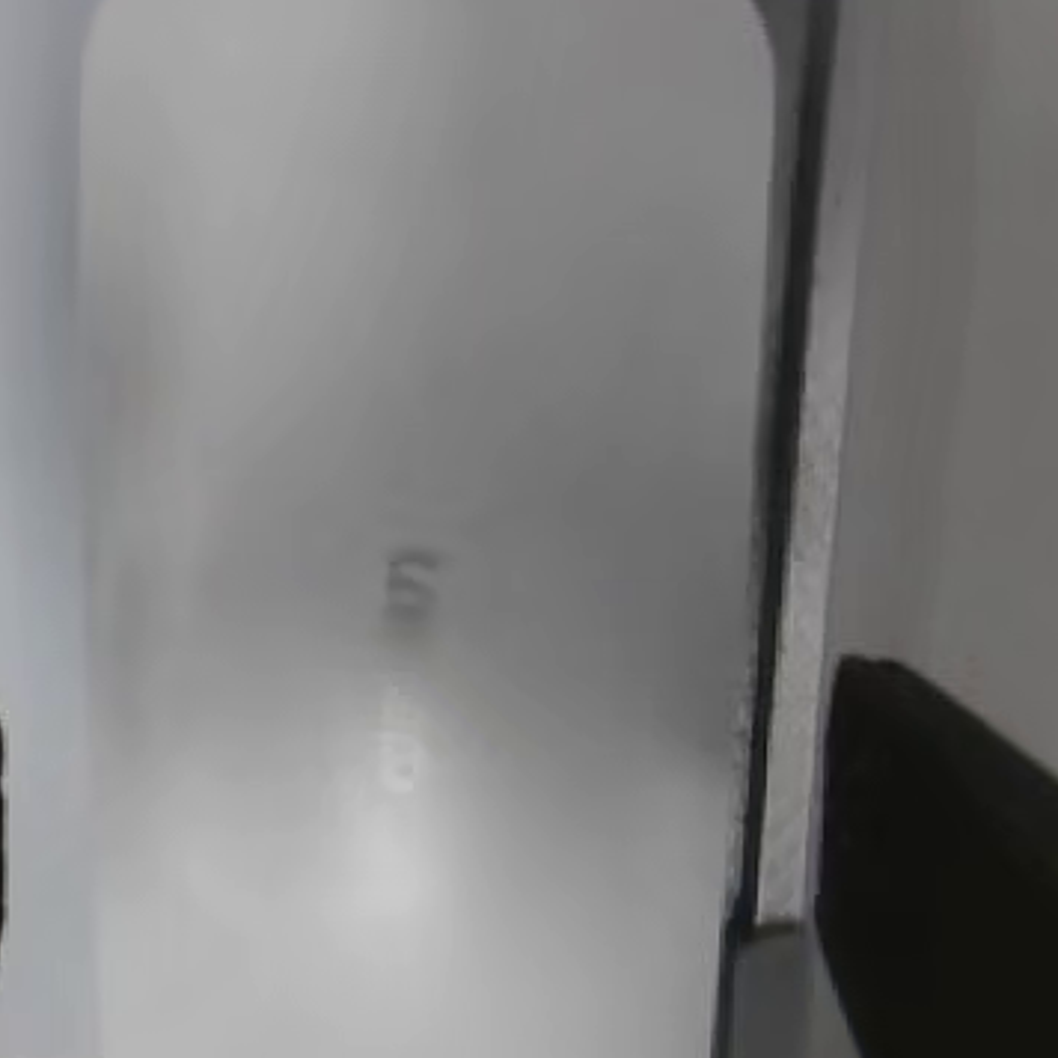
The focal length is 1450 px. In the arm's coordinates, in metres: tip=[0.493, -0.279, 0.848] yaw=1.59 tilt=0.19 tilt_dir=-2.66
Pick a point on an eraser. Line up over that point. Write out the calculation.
Eraser: pixel (420, 548)
Where the gripper would land: (420, 663)
Error right in the image ≈ -0.001 m
Error up in the image ≈ 0.011 m
Image right, in the arm's axes = (cos(yaw), sin(yaw)) = (cos(1.59), sin(1.59)) = (-0.019, 1.000)
Image up, in the arm's axes = (-sin(yaw), cos(yaw)) = (-1.000, -0.019)
Move = error right × image right + error up × image up = -0.001 × (-0.019, 1.000) + 0.011 × (-1.000, -0.019) = (-0.011, -0.001) m
New position = tip + move = (0.493, -0.279) + (-0.011, -0.001) = (0.482, -0.280) m
Length of the move = √((-0.011)² + (-0.001)²) = 0.011 m
Lined up before the move (within 0.02 m)? 0.011 < 0.02, so yes
